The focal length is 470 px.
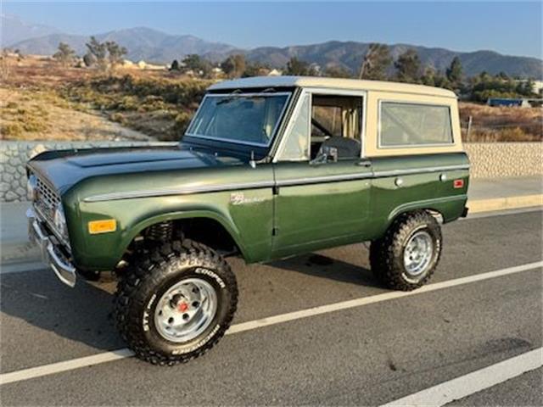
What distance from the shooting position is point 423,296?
4.77 metres

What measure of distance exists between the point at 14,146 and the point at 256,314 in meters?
5.51

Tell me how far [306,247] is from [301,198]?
1.55 ft

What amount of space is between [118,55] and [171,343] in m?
63.6

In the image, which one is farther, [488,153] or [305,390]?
[488,153]

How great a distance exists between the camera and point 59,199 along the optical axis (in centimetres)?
311

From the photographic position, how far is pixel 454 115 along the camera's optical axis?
5.16 meters

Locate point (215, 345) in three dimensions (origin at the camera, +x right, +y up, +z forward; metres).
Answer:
(-0.43, -1.11, 3.64)

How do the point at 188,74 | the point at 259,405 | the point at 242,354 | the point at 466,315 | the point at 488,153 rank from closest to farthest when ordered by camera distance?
the point at 259,405 → the point at 242,354 → the point at 466,315 → the point at 488,153 → the point at 188,74

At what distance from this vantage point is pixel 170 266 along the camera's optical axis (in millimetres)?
3271

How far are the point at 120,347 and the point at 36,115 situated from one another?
1822 centimetres

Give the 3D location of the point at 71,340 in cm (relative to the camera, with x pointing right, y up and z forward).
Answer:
(-154, -106, 361)

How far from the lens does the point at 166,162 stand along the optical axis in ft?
12.1

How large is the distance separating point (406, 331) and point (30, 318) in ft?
10.5

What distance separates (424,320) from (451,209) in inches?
57.2

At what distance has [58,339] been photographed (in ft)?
11.9

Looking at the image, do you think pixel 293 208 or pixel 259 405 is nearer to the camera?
pixel 259 405

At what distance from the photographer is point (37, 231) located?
3.78 meters

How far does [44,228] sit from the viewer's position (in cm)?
379

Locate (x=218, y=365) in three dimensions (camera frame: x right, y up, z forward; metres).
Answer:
(-0.38, -1.17, 3.39)

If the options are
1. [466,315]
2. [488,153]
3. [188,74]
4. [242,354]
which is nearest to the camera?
[242,354]

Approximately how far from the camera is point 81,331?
3.74m

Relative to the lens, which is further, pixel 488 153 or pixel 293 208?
pixel 488 153
